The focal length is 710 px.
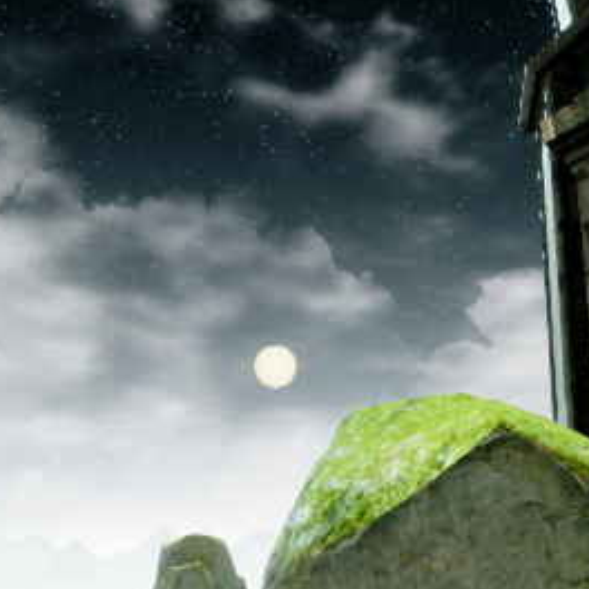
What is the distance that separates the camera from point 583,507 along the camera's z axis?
2054 mm

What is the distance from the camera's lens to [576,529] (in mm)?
2024

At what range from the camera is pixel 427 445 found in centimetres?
242

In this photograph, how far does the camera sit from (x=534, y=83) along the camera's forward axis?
5422 mm

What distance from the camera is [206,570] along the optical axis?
24.9m

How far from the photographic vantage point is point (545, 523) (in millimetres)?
2046

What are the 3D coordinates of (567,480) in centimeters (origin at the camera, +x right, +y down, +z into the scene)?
(81, 54, 209)

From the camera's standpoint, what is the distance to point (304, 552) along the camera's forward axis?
224 cm

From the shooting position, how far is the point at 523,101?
5758 mm

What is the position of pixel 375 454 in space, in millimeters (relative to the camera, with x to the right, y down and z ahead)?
(312, 581, 2682)

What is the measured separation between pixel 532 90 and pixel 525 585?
449 cm

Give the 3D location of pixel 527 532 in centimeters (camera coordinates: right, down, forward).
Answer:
(67, 67, 204)

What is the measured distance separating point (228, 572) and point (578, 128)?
24.1 meters

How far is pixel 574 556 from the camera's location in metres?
1.99
